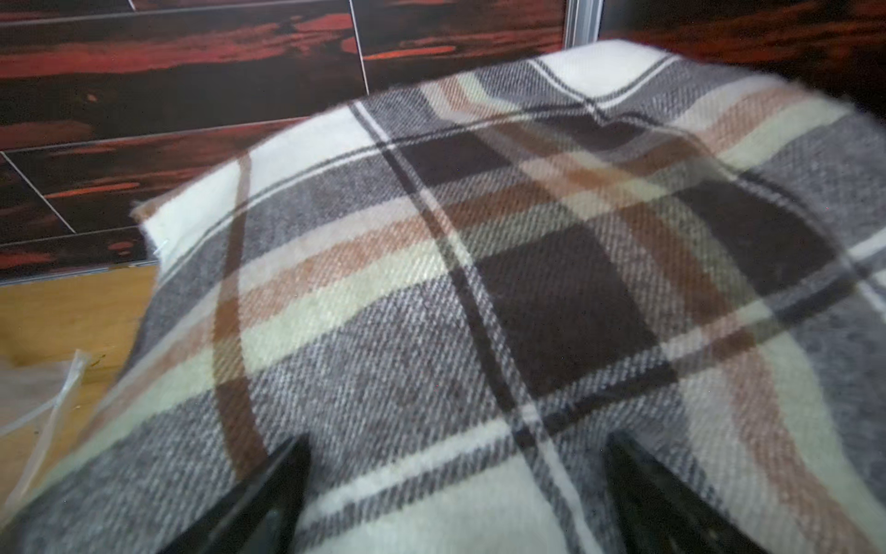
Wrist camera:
sideways offset of the brown striped cloth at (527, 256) from fingertips: 3.0 cm right
required vertical gripper shift to the brown striped cloth, wrist frame: 4.2 cm up
